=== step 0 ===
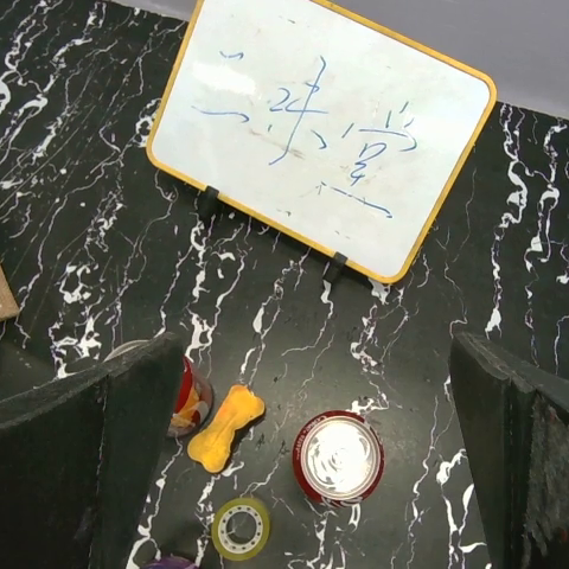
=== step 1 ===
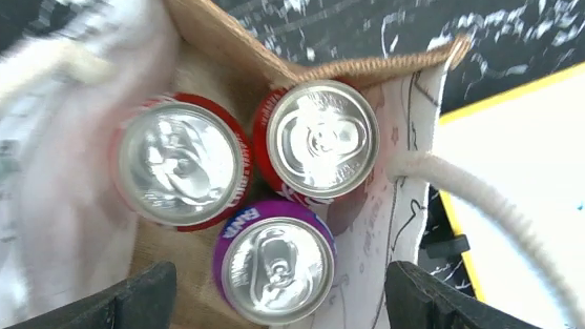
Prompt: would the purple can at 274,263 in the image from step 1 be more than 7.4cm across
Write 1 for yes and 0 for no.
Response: 0

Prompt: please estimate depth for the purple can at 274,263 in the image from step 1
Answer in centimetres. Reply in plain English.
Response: It's roughly 19.8cm from the lens.

